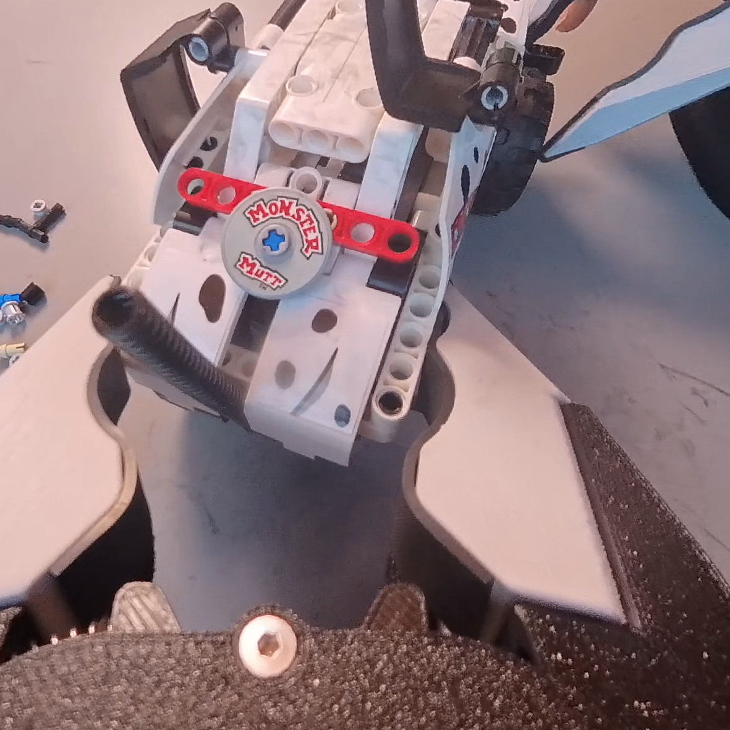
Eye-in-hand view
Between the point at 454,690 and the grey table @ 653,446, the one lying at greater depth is the grey table @ 653,446.
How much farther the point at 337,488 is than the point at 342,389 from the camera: 77 millimetres.
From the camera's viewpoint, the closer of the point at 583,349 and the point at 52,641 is the point at 52,641.
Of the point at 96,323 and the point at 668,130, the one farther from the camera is the point at 668,130.
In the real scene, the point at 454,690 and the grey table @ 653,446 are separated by 166 millimetres, point to point.
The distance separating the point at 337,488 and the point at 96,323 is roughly 124 millimetres.
